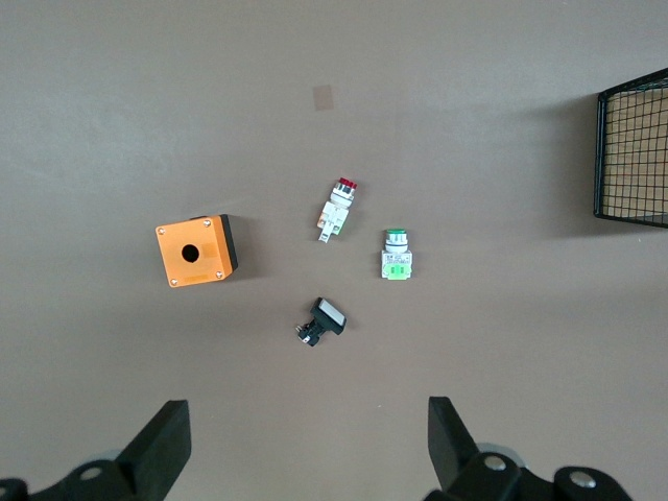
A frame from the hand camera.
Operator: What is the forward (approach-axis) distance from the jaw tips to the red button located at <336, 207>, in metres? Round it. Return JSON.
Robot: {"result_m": 0.35}
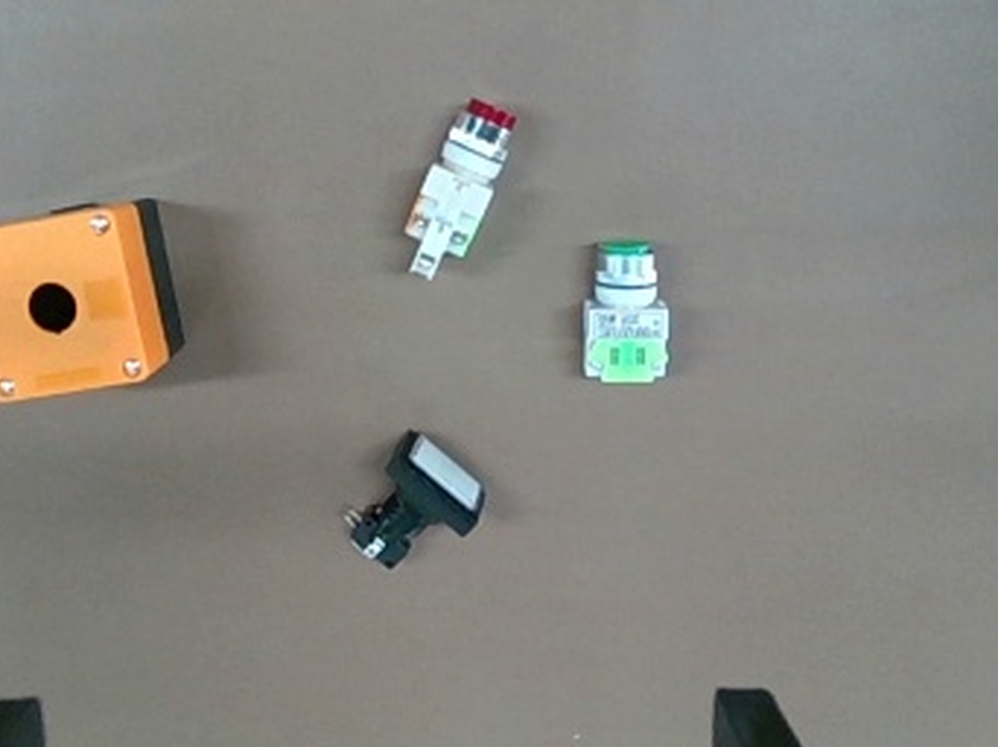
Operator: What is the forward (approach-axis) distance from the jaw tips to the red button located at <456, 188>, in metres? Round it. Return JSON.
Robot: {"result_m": 0.35}
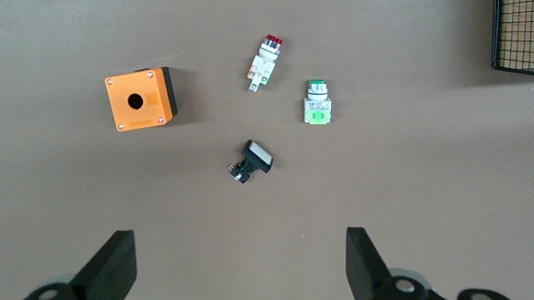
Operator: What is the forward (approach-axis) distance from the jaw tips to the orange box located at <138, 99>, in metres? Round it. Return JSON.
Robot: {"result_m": 0.34}
